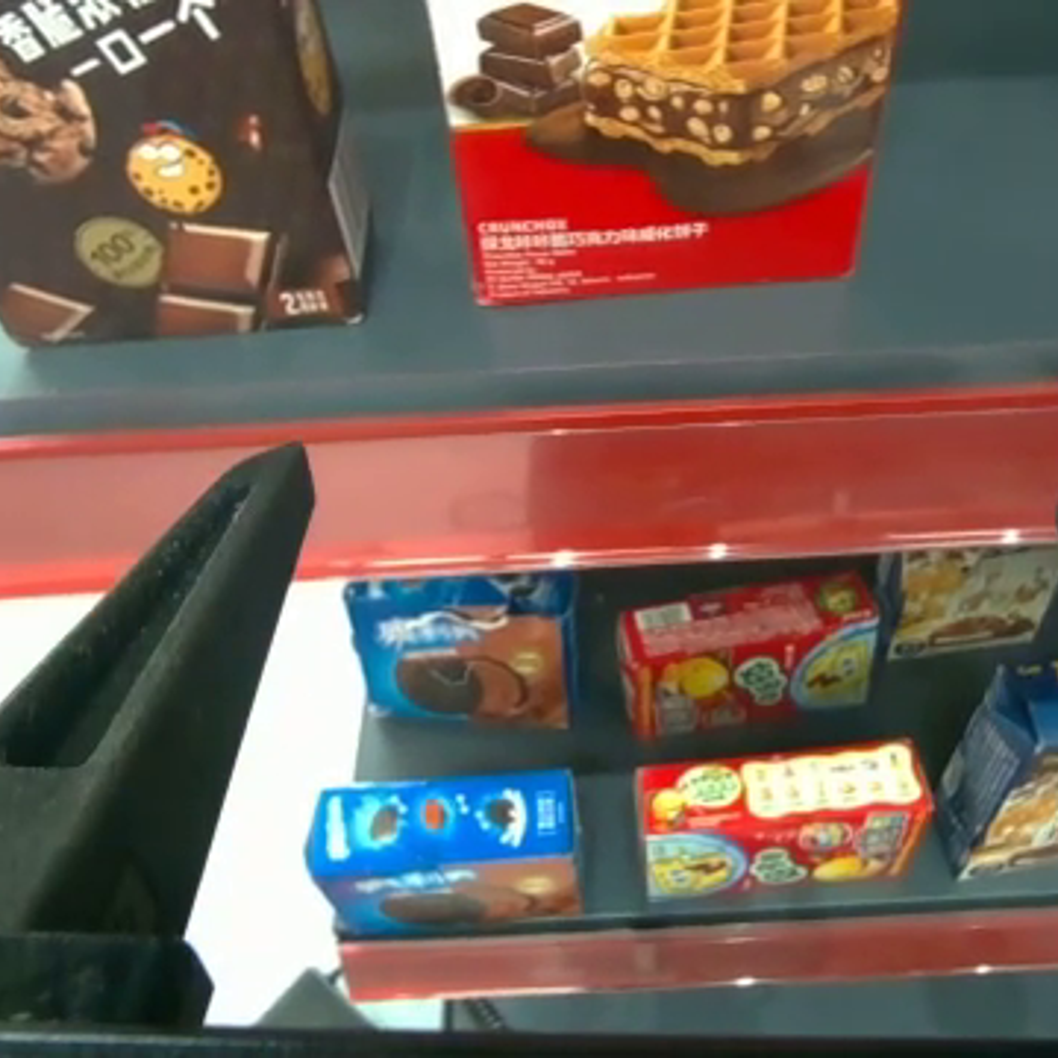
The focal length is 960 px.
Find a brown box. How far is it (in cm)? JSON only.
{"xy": [110, 130], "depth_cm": 24.5}
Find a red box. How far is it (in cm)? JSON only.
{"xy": [794, 818], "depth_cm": 51.0}
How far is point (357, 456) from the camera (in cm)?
25.2
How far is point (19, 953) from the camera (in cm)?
6.5
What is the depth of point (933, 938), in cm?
54.5
